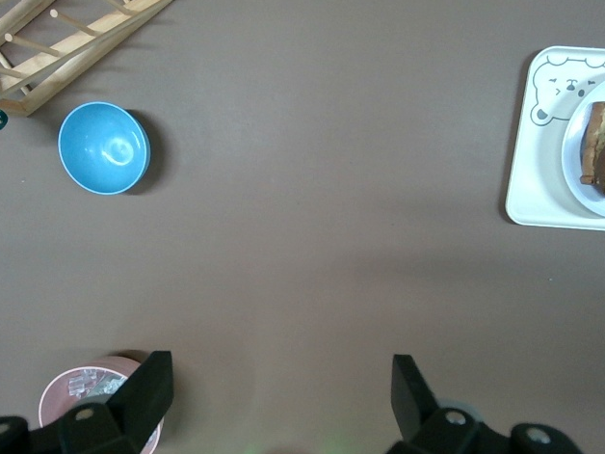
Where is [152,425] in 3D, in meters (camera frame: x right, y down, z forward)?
(-0.053, 0.071, 0.132)

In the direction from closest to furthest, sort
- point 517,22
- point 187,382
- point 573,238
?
1. point 517,22
2. point 573,238
3. point 187,382

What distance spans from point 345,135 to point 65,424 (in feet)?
1.782

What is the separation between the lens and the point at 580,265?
1.996ft

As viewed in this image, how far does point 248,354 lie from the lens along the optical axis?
662 millimetres

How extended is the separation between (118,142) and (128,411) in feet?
1.870

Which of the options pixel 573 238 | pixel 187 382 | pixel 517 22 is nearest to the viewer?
pixel 517 22

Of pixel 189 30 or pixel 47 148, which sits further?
pixel 47 148

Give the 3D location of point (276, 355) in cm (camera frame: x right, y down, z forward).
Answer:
(-4.5, 22.8, 66.0)

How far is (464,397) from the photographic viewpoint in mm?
659

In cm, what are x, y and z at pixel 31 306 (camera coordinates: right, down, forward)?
(-48.3, 14.1, 66.3)

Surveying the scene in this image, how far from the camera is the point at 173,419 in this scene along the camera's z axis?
692 millimetres

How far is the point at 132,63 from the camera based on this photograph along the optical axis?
1.912 ft

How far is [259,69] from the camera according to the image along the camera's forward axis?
576 millimetres

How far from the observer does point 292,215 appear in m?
0.615

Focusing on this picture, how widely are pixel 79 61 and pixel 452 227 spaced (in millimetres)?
636

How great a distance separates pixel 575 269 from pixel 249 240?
54.6 cm

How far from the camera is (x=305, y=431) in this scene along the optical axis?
68.4cm

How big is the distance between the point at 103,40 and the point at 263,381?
0.611m

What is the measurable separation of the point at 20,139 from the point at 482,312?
2.691 ft

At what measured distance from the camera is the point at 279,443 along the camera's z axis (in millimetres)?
691

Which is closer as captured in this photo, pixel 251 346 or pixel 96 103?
pixel 96 103
